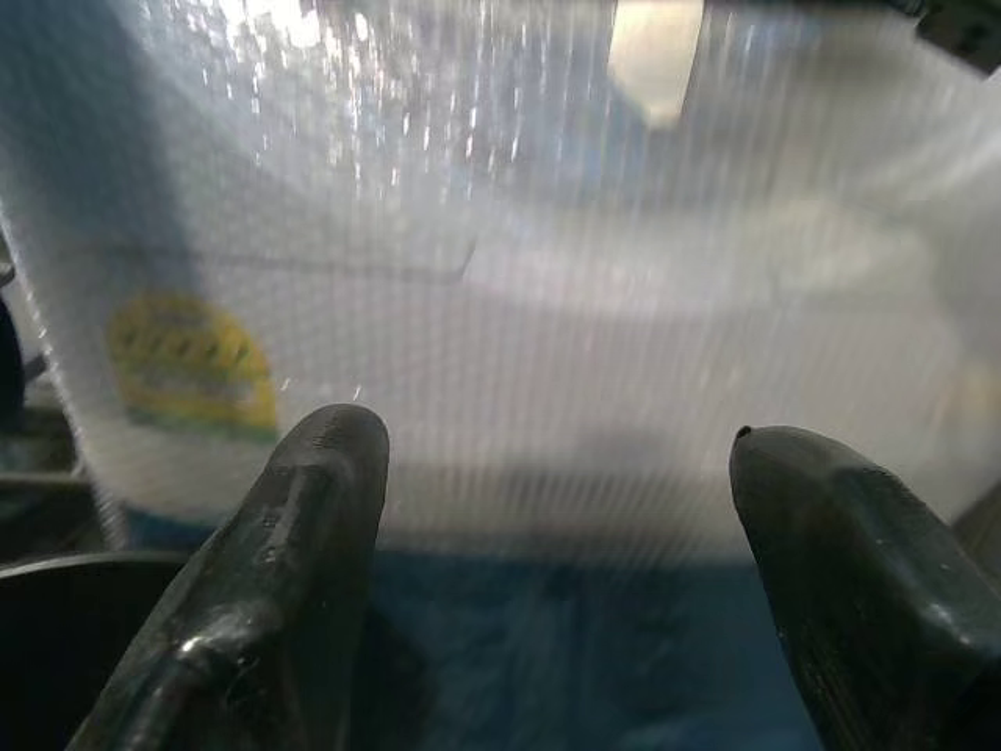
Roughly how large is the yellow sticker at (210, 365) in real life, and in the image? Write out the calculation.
Actual size: about 7.8 cm
Opposite edges: (111, 356), (270, 371)
Apparent size = sqrt((270 - 111)^2 + (371 - 356)^2) = 160 px
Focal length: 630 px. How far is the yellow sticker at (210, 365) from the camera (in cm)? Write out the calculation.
Distance = focal length * actual size / apparent size = 630 * 7.8 / 160 = 30.7 cm
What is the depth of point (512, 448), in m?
0.314
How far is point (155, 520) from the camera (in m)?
0.360
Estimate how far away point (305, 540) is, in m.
0.064
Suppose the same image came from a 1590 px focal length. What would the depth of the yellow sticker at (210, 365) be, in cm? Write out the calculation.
Distance = focal length * actual size / apparent size = 1590 * 7.8 / 160 = 77.5 cm
